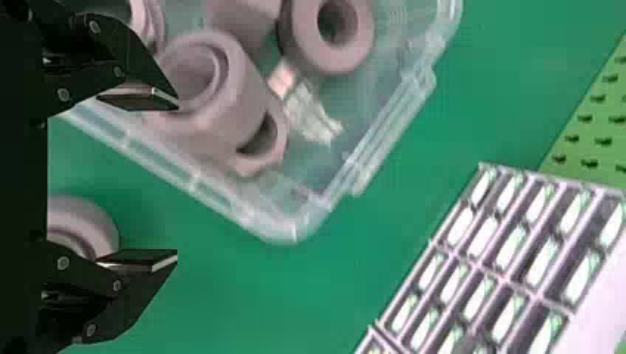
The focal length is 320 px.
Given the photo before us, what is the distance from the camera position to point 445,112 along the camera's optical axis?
0.50 metres

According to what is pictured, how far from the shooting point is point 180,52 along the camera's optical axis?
0.882 feet

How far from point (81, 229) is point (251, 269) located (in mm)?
196

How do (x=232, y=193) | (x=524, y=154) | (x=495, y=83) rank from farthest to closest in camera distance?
1. (x=524, y=154)
2. (x=495, y=83)
3. (x=232, y=193)

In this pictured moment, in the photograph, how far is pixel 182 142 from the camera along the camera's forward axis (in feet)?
0.84

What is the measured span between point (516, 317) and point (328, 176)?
0.31 metres

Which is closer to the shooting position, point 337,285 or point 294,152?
point 294,152

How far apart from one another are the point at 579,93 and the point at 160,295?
2.711 feet

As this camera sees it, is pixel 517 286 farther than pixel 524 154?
No

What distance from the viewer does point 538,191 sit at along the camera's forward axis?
455mm

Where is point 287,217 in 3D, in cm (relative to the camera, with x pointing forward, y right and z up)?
(27.3, -2.3, -3.2)

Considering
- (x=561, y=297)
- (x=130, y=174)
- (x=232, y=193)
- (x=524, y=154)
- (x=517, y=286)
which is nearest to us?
(x=232, y=193)

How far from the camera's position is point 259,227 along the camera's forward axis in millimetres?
245

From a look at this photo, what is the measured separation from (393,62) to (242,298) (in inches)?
13.17

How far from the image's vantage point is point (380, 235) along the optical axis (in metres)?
0.49

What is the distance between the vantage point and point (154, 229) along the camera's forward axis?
1.140 feet

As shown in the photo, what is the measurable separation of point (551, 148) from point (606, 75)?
0.18 meters

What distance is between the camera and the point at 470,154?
0.54m

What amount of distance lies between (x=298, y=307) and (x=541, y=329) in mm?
297

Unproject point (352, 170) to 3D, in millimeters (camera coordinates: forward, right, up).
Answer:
(274, 32, 8)

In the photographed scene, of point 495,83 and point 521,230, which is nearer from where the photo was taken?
point 521,230

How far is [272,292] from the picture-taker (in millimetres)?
429

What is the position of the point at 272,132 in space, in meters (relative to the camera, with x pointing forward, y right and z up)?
(0.329, -0.043, 0.049)
